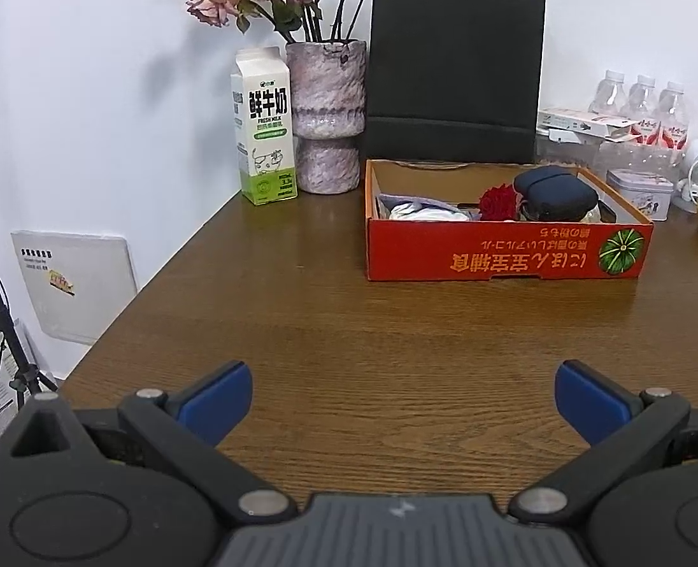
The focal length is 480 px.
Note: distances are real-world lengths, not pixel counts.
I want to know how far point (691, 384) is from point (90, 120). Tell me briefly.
approx 109.6 centimeters
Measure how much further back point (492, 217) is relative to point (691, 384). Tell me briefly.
Point (492, 217) sits 20.0 centimeters further back.
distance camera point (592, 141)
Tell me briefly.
About 61.7 centimeters from the camera.
